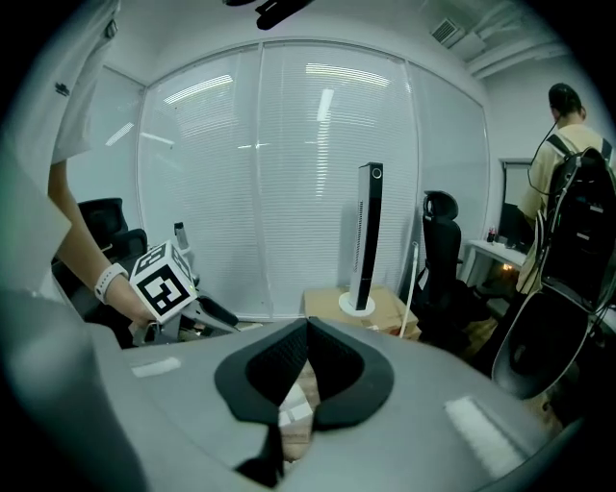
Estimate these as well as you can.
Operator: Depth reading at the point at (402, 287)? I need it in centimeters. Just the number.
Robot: 117.8
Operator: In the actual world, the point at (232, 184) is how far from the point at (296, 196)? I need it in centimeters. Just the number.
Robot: 44.6
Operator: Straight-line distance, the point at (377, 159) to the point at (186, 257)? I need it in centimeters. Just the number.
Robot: 162.3
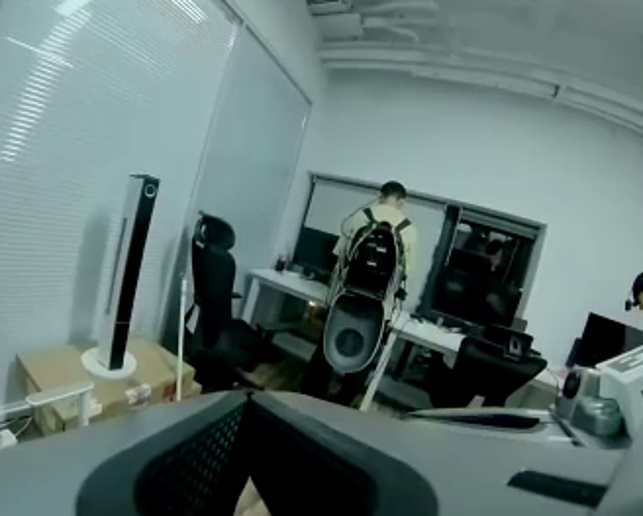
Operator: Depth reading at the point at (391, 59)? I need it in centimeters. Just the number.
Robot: 223.9
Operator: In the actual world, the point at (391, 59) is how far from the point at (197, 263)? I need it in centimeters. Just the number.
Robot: 225.3
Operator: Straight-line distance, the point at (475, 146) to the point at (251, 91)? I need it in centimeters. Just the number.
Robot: 187.8
